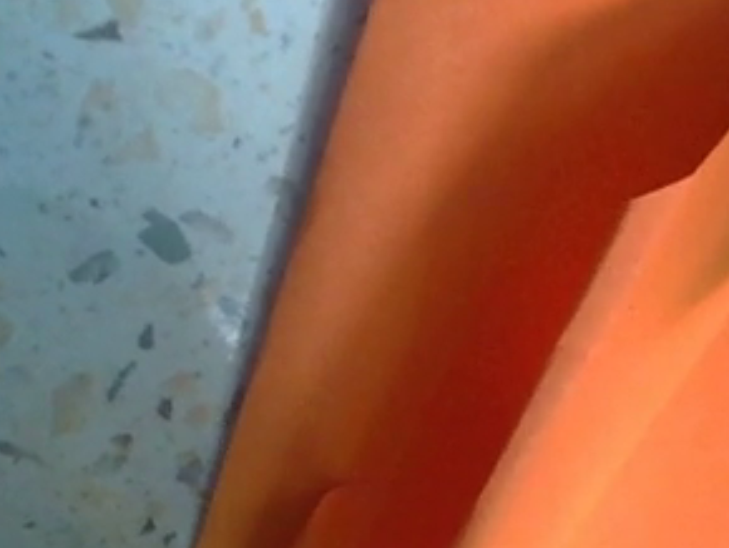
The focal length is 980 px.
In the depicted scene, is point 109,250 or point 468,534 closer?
point 109,250

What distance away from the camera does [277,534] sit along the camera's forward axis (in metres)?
0.089

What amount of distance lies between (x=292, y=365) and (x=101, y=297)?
1.8 centimetres

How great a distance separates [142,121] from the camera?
7.1 cm

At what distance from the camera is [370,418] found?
0.090m

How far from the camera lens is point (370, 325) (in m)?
0.086

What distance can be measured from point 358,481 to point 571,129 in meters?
0.037

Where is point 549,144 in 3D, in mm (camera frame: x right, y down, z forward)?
(16, -11, 88)

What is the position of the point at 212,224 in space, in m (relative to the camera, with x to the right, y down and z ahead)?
(-0.012, -0.004, 0.077)

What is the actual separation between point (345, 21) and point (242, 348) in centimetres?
2.8

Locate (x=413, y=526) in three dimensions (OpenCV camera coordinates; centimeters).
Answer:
(0.5, 2.4, 9.3)

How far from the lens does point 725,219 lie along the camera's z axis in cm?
10.3

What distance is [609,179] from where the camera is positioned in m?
0.093

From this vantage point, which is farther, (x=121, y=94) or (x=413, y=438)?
(x=413, y=438)

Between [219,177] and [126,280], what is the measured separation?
0.42 inches

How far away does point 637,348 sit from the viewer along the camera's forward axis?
0.334 ft

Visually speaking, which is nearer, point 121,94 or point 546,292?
point 121,94

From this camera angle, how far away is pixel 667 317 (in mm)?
104

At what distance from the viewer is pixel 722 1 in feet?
0.311

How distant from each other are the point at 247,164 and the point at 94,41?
0.051 feet
